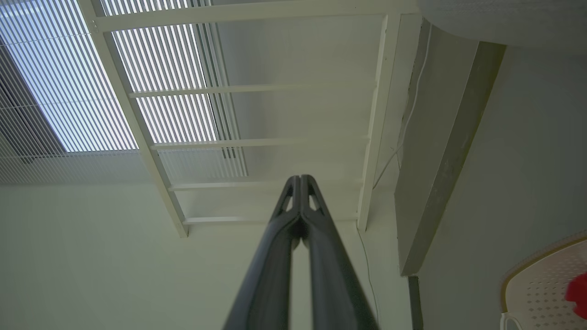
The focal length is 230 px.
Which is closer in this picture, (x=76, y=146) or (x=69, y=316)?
(x=69, y=316)

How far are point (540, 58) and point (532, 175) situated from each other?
9.64 inches

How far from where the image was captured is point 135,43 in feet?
2.355

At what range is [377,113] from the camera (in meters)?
0.736

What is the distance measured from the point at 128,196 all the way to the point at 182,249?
1.404ft

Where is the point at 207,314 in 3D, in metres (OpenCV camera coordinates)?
(-0.371, 0.644, 0.942)

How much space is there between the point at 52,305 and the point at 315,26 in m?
1.696

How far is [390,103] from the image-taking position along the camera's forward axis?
94.1 cm

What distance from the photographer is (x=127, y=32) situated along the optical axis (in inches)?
27.56

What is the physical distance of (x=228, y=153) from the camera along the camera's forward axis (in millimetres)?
1016

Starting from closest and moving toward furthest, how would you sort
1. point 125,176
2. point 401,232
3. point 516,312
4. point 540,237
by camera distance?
point 516,312 → point 540,237 → point 401,232 → point 125,176

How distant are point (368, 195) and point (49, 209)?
5.411ft

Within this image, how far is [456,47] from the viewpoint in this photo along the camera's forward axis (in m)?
0.582

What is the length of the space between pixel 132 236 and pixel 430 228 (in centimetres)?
132.6

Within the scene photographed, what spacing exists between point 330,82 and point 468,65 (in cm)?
35.7

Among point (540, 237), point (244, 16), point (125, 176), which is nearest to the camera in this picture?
point (540, 237)

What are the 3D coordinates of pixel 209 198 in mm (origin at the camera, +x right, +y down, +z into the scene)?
(-407, 164, 1077)

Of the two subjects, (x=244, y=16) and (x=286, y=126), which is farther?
(x=286, y=126)

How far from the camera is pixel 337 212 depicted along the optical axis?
1.027m

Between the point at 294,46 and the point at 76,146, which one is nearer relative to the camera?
the point at 294,46

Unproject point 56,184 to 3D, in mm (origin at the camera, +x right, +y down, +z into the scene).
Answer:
(-1359, 112, 1216)

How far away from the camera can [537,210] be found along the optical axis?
45.5 centimetres

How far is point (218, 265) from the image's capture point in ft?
3.299
